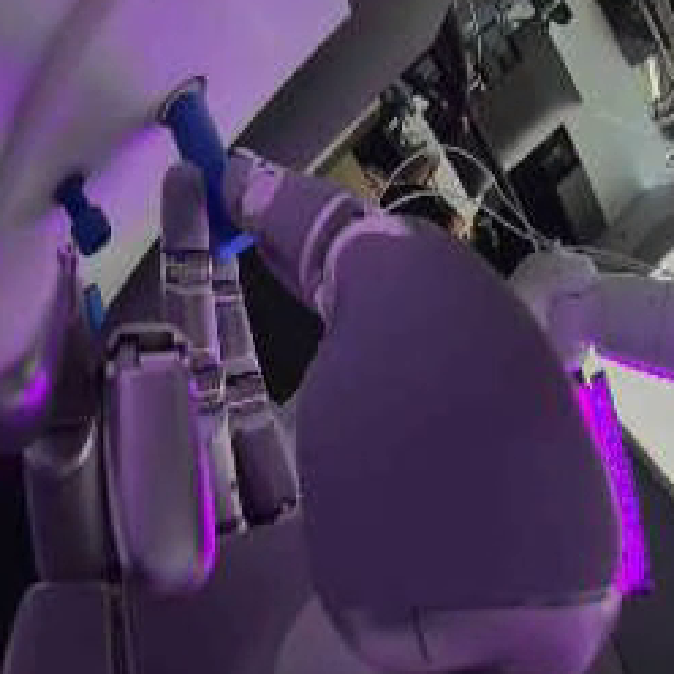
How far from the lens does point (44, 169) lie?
8.2 centimetres

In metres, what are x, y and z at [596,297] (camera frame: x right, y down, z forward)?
(0.310, -0.033, 0.377)

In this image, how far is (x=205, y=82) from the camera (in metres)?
0.125

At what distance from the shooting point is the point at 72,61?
0.210 feet

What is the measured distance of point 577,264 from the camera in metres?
0.395

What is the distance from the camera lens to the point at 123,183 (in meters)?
0.135

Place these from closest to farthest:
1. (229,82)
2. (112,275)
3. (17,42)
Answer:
(17,42), (229,82), (112,275)

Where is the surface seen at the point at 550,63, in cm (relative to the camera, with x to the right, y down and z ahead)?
(84.7, -82.6, 113.3)

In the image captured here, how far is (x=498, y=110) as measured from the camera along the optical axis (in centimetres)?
128.4

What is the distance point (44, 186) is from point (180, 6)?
6.2 cm

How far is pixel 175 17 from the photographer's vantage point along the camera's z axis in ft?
0.278

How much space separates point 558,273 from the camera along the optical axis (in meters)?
0.404

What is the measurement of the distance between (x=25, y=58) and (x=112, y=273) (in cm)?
18.2

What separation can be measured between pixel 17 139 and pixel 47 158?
0.015 metres

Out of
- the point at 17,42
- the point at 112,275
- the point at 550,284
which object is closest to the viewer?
the point at 17,42

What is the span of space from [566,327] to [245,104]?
405 millimetres

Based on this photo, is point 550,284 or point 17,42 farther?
point 550,284

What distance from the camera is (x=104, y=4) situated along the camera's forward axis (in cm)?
6.1

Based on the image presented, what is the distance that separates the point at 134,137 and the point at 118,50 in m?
0.042

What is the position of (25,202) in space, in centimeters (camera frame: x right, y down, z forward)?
(-9.6, -3.2, 8.4)

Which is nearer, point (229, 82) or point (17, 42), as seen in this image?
point (17, 42)

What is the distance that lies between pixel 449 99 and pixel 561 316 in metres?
0.416
